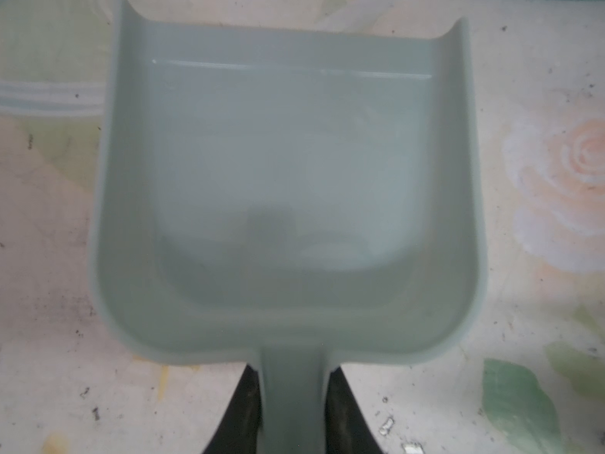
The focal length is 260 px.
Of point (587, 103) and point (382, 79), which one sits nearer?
point (382, 79)

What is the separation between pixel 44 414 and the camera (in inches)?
4.92

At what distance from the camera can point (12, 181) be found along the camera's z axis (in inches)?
5.19

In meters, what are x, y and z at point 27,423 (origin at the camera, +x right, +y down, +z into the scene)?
(-0.134, 0.090, 0.124)

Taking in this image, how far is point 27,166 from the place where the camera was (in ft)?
0.436

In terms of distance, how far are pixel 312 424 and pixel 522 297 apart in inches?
4.95

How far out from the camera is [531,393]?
13.3cm

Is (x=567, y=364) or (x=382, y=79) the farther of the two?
(x=567, y=364)

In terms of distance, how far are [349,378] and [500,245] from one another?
0.100 metres

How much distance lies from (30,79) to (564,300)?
0.998ft

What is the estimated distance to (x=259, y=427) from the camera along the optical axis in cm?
7.6

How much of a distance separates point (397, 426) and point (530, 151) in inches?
5.87

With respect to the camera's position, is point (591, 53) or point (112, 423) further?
point (591, 53)

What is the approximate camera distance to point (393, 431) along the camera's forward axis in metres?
0.130

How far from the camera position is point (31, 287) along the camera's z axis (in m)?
0.129

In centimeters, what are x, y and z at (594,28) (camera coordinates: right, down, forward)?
(16.3, -10.4, 14.8)

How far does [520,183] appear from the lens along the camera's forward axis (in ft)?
0.461

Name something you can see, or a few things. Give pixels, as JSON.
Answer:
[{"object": "grey-blue dustpan", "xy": [284, 175]}]
